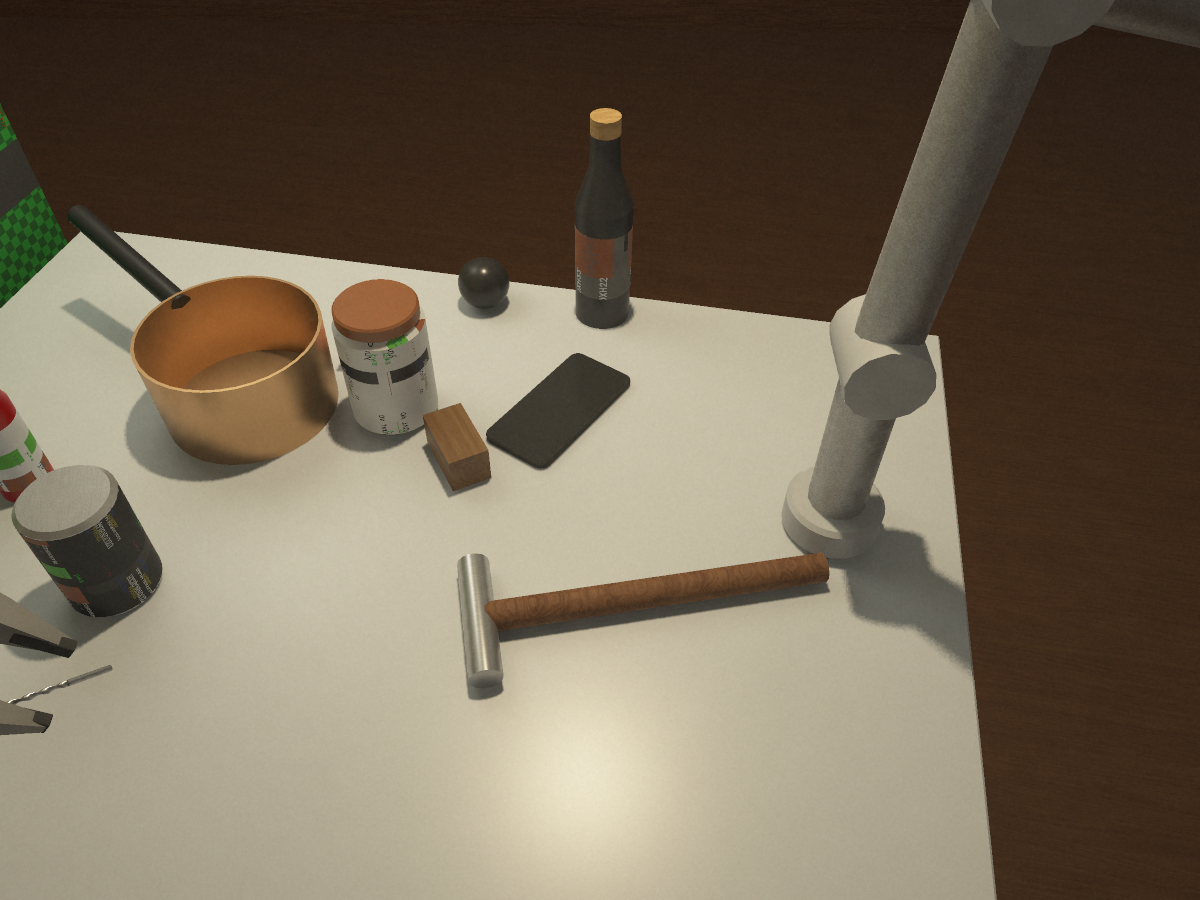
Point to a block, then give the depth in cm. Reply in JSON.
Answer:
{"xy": [457, 446], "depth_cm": 82.5}

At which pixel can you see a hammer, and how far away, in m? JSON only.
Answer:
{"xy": [605, 600], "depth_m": 0.730}

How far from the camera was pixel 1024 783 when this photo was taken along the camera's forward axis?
162.2 centimetres

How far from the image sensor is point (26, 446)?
796 millimetres

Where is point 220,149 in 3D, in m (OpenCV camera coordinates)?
(-1.299, -1.028, 3.120)

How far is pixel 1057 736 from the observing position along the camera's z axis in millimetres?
1685

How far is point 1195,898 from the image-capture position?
1.493 metres

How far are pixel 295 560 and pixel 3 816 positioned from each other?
266 mm

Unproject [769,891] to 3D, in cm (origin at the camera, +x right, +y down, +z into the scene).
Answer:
(11.2, 29.2, 60.2)

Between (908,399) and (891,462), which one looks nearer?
(908,399)

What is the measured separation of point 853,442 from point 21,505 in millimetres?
630

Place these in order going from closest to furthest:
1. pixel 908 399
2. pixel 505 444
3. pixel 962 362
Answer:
pixel 908 399 < pixel 505 444 < pixel 962 362

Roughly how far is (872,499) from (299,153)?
284.0 centimetres

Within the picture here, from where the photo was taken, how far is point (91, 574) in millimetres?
697

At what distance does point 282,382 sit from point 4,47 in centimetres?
385.9

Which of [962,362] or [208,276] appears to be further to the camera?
[962,362]

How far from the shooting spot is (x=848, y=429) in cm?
70.3

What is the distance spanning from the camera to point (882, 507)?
78.7 cm

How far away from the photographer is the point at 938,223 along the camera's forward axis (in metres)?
0.566
